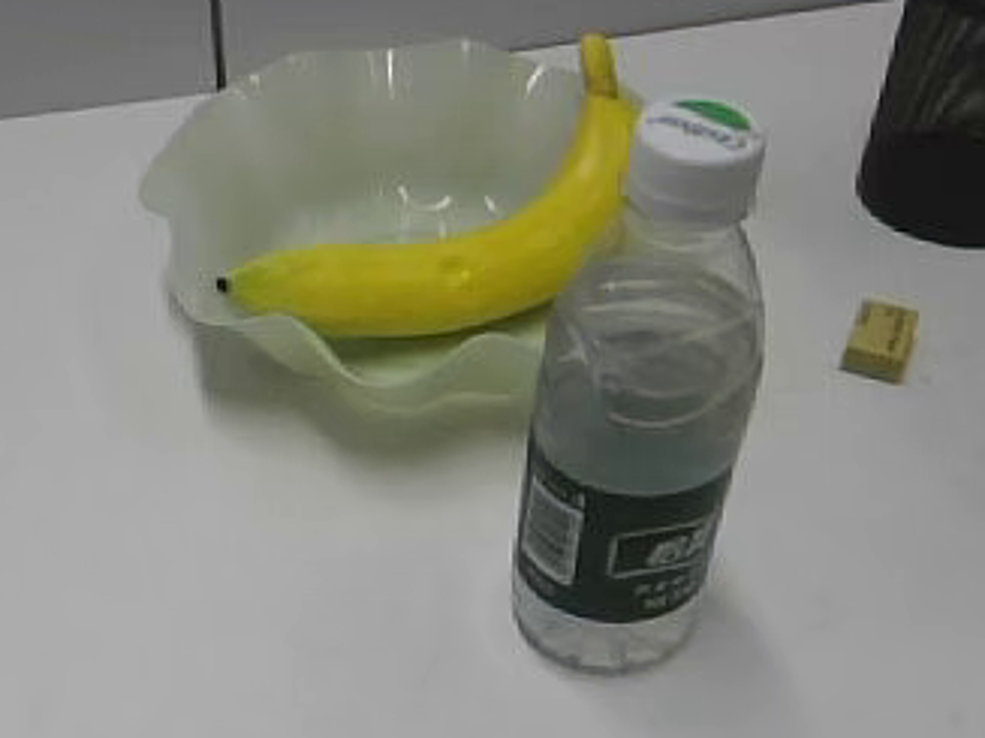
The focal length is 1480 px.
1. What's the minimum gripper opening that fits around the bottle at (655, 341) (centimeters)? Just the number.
5.6
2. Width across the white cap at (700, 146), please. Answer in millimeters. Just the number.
29
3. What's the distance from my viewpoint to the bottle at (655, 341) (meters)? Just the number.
0.373
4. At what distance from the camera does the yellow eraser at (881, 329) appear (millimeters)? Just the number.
554
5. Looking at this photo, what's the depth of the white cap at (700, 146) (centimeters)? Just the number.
34.9
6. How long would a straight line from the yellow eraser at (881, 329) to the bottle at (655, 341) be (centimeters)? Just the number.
22.2
